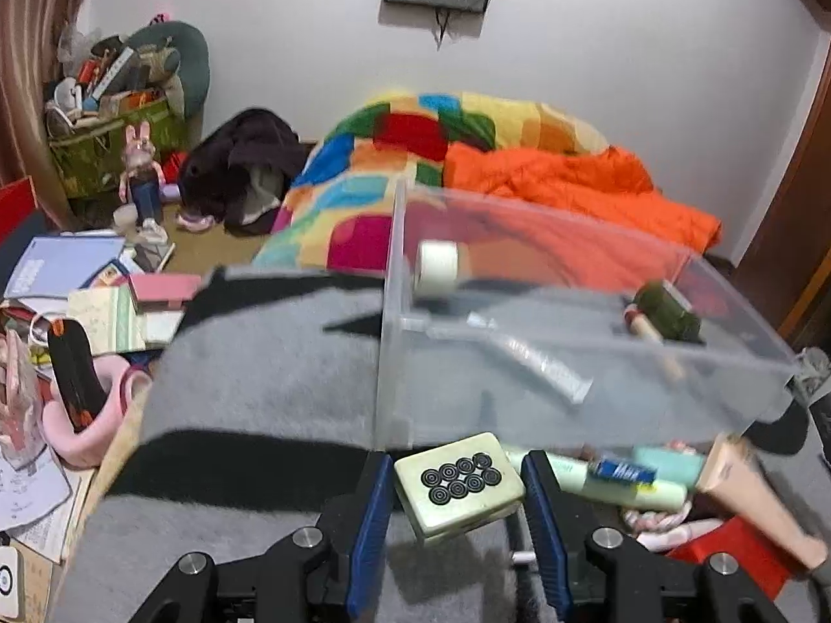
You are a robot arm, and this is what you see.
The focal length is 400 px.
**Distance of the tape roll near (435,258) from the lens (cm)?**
Roughly 25.4 cm.

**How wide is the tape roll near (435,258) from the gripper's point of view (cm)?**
Around 2.8 cm across.

